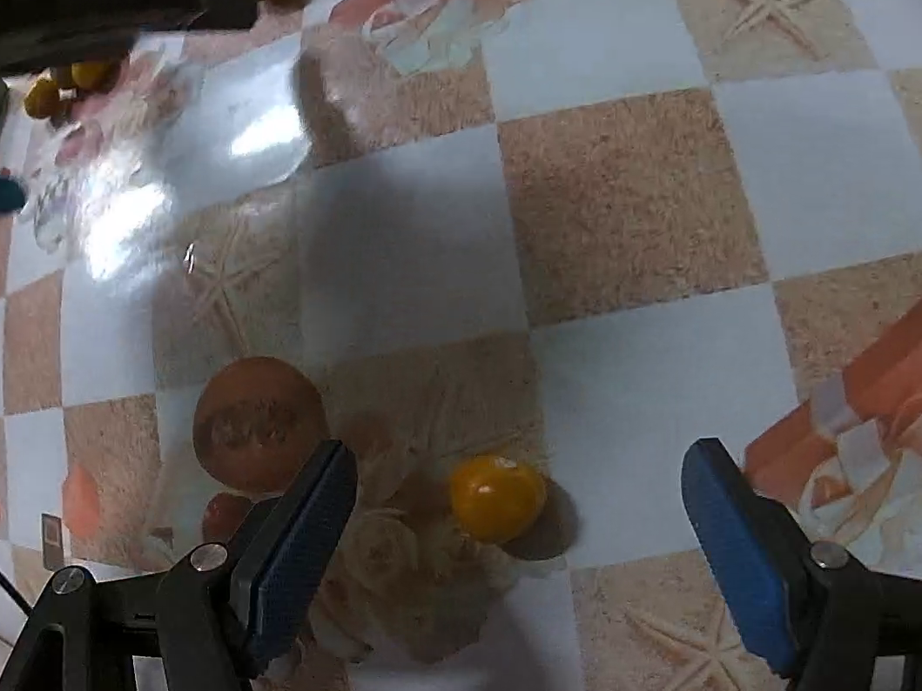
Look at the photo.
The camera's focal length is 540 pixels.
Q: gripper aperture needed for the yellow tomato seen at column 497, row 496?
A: 0.9 in.
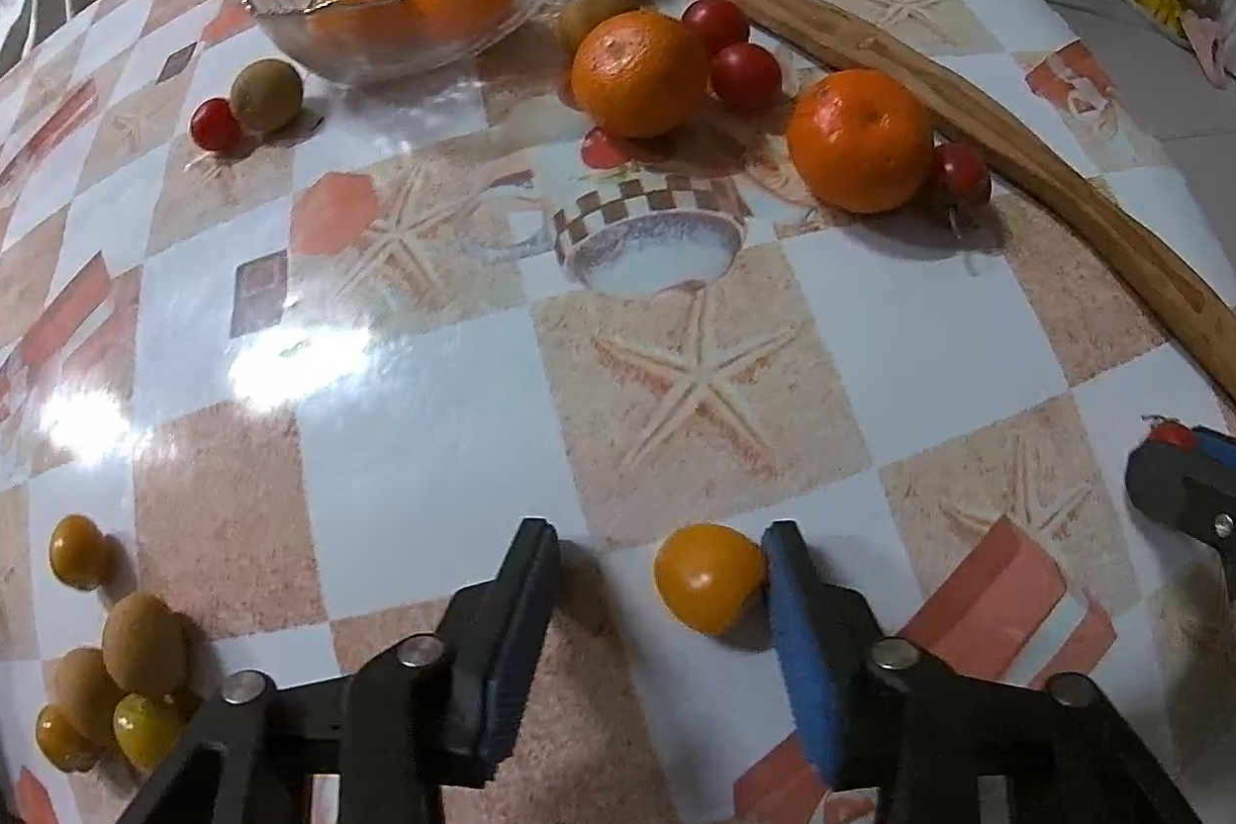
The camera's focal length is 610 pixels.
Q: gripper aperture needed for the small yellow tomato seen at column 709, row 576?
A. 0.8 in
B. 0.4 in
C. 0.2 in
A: A
